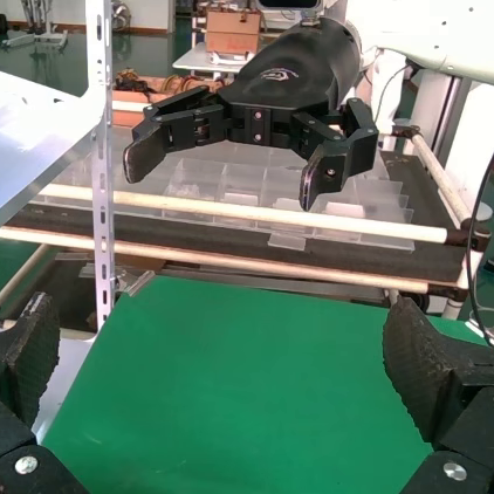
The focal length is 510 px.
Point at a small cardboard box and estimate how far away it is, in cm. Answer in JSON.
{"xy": [231, 26], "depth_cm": 325.0}
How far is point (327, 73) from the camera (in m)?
0.340
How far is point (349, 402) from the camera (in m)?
0.641
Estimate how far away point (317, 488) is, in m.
0.538
